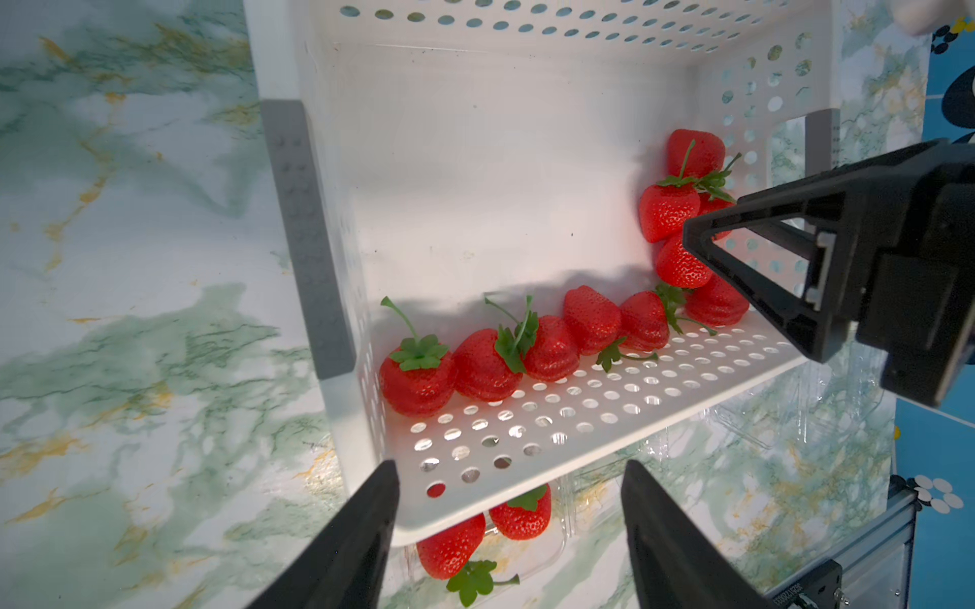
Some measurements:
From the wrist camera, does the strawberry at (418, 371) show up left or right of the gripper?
left
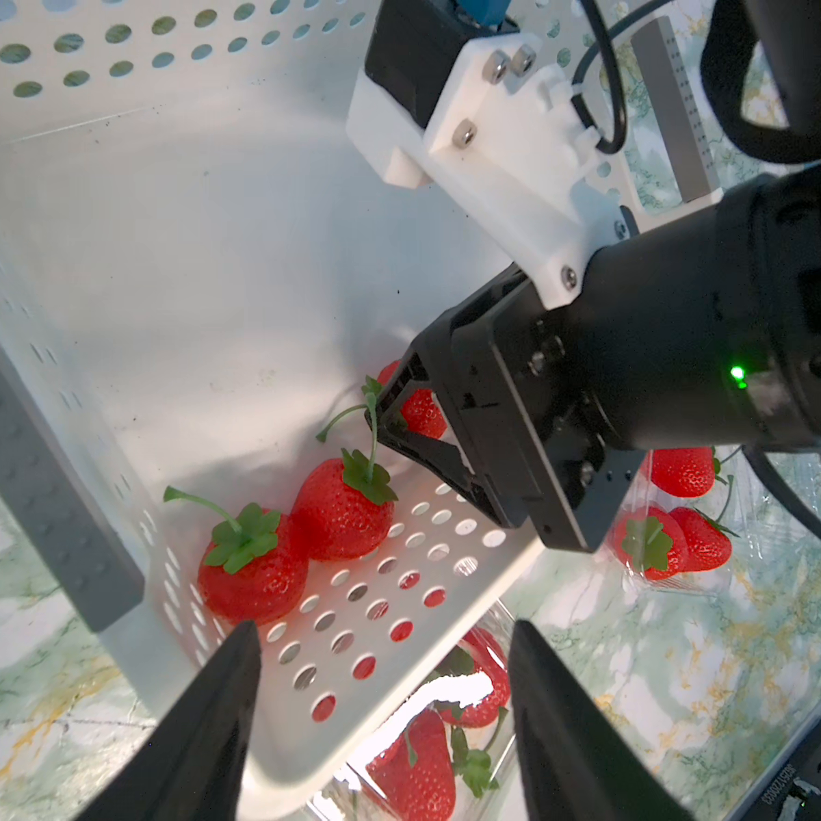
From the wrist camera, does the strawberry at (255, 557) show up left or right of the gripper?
left
